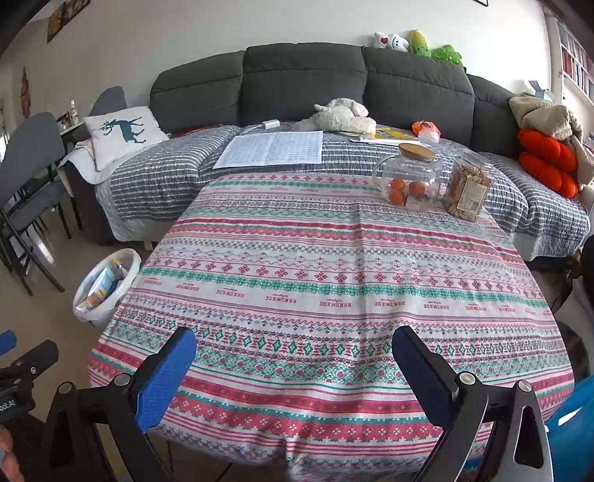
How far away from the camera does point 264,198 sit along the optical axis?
525 mm

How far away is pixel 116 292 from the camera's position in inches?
12.21

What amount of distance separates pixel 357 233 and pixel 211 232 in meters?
0.267

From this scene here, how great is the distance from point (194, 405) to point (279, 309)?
158mm

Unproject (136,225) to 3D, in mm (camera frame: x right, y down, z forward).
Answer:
(-634, -74, 795)

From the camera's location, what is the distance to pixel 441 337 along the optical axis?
0.238 metres

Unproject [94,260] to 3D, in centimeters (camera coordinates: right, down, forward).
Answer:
(-100.2, 6.9, 87.0)

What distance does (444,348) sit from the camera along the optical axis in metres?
0.226

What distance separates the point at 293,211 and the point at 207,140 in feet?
1.963

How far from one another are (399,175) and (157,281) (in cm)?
49.6

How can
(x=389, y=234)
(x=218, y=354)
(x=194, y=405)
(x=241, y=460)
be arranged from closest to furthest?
(x=241, y=460) < (x=194, y=405) < (x=218, y=354) < (x=389, y=234)

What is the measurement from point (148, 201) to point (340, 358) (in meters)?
0.794

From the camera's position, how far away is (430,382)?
0.065m

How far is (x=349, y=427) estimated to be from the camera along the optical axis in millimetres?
166

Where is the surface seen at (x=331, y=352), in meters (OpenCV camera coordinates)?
(0.038, 0.120, 0.239)

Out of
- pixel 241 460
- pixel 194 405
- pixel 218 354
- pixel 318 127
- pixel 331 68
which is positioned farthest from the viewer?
pixel 331 68

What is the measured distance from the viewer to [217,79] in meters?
0.951

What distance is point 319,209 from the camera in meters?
0.482

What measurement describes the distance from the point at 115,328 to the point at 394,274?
422 mm

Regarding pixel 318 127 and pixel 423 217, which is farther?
pixel 318 127

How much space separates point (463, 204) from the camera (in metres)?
0.439

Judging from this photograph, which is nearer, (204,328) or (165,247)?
(204,328)

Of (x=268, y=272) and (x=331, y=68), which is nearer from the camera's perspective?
(x=268, y=272)
